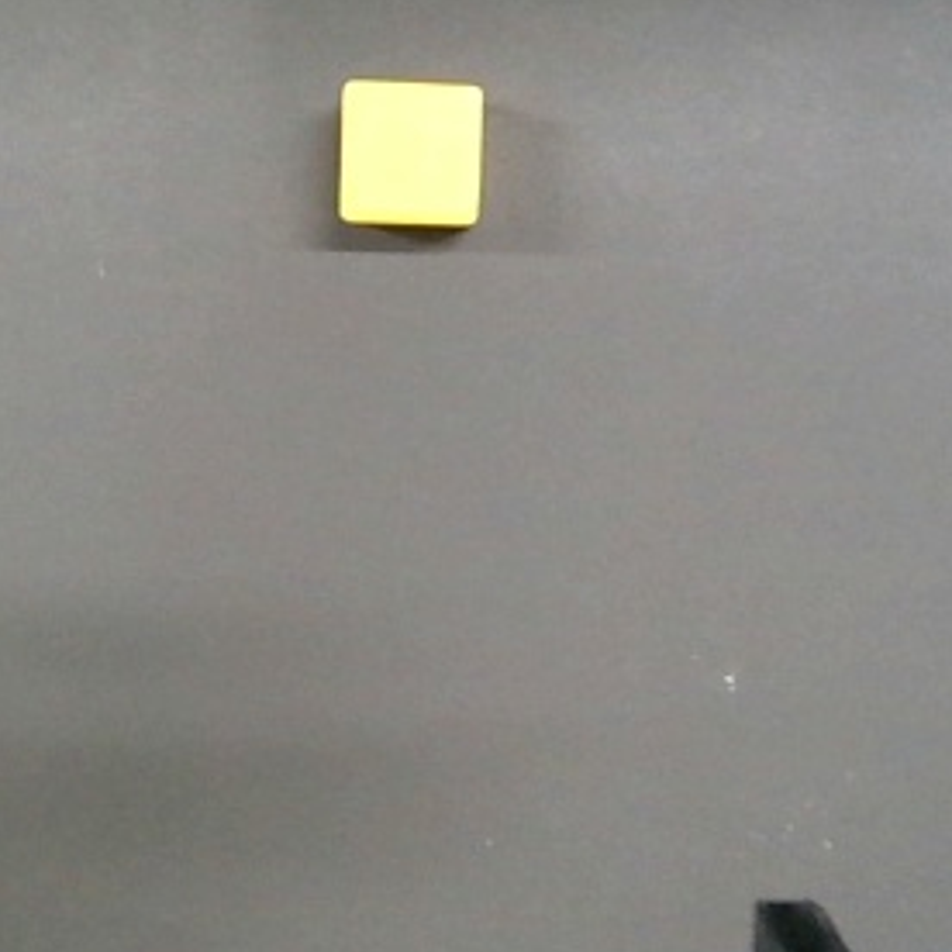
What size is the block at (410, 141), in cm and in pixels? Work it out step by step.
True size ≈ 5.0 cm
Edges: (410, 84), (410, 225)
Size in pixels = 225 − 84 = 141 px
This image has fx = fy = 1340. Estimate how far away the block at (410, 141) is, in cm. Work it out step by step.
Depth = focal length × true size / size in pixels = 1340 × 5.0 / 141 = 47.5 cm
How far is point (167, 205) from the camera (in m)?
0.536
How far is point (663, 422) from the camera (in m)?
0.544
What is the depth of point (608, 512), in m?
0.550
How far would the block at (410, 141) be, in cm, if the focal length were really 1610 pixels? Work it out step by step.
Depth = focal length × true size / size in pixels = 1610 × 5.0 / 141 = 57.1 cm
